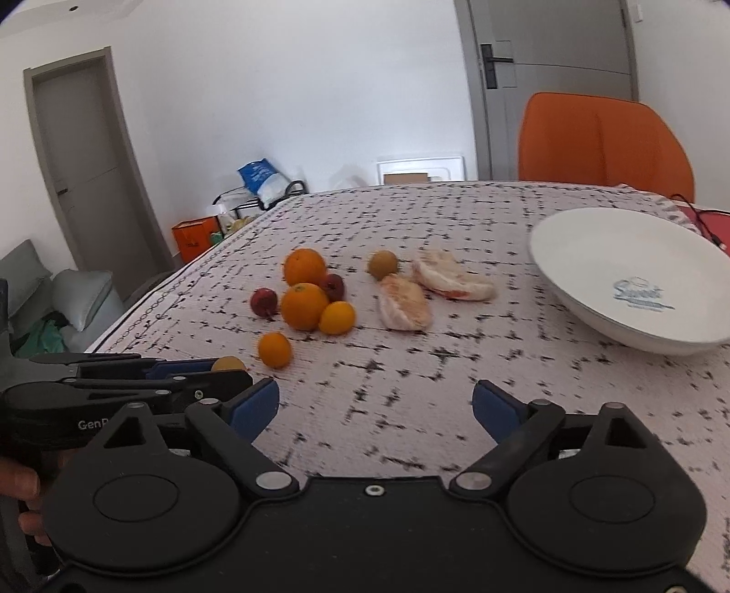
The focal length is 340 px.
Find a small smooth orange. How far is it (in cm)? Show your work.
Location: (274, 349)
Endpoints: (273, 332), (277, 368)
Apparent span = √((277 - 273)² + (368 - 332)²) = 36 px
Actual span ≈ 2.5 cm
Distance = focal length · actual span / apparent span = 340 · 2.5 / 36 = 23.6 cm
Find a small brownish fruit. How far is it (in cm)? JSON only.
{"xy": [333, 285], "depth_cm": 28.3}
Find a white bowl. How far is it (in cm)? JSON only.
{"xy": [642, 278], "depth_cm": 22.9}
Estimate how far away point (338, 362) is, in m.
0.228
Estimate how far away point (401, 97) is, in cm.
151.2
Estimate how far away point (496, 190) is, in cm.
47.2
